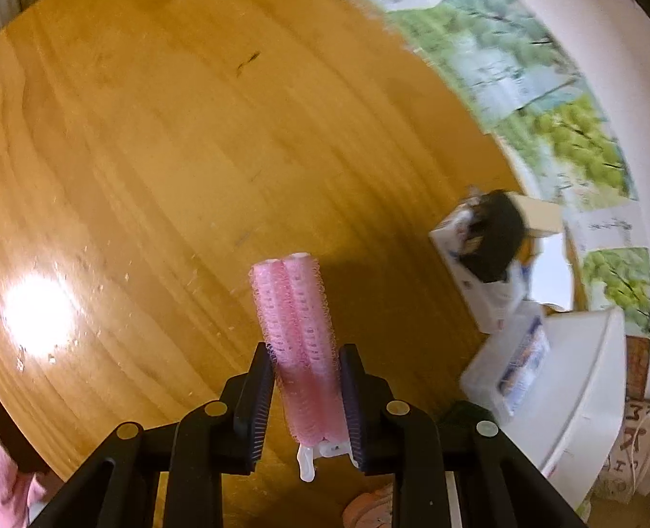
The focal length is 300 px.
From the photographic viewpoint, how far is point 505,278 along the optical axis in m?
0.184

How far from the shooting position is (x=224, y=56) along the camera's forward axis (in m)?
0.157

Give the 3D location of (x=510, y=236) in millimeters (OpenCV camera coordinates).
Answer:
(117, -18, 160)

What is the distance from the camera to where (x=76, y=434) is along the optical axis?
11.1cm

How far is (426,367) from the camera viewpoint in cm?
18.6

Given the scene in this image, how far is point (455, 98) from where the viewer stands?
0.720 ft

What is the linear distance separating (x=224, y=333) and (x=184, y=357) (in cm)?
2.6

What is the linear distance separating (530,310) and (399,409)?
17.8 cm

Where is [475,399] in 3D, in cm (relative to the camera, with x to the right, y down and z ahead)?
(11.0, 9.5, 17.8)

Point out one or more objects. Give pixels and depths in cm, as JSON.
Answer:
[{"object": "wooden bench", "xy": [135, 147], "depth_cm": 13.7}, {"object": "posters", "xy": [521, 74], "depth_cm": 22.6}, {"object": "pink hair roller", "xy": [297, 330], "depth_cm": 10.6}]

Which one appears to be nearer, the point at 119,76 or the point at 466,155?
the point at 119,76

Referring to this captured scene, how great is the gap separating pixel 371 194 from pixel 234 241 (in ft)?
0.288

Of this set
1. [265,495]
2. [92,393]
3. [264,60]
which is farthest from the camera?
[264,60]

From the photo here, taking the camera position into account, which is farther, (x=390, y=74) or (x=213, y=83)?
(x=390, y=74)

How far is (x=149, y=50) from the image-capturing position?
0.140 meters

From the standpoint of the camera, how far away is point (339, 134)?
17.8 cm

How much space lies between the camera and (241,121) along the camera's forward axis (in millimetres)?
158

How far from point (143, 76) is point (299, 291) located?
0.175 meters
